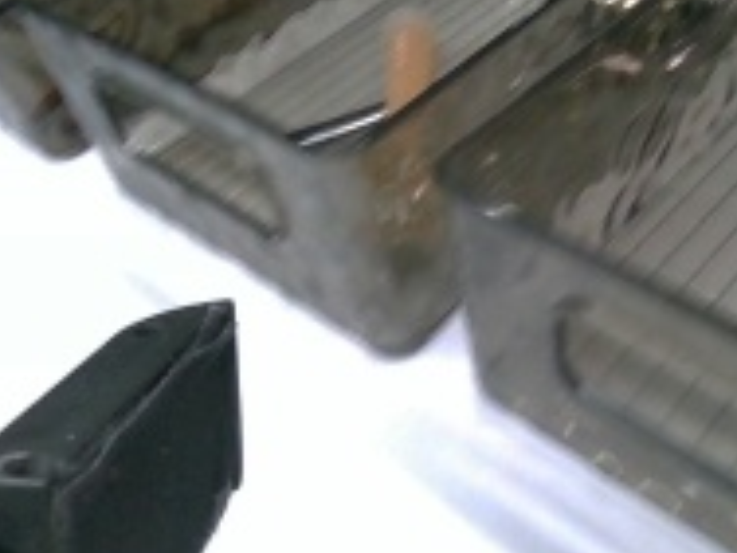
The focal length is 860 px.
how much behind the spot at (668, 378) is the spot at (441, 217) ~6.1 centimeters
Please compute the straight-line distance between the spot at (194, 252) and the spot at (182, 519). ~21.9 centimeters
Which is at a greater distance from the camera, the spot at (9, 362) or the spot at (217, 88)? the spot at (217, 88)
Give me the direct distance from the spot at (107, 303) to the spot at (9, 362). ~3.3 centimeters
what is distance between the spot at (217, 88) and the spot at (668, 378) ~24.3 centimeters
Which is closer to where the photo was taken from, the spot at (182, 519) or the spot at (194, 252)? the spot at (182, 519)
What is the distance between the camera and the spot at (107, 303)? ~28.8 centimeters
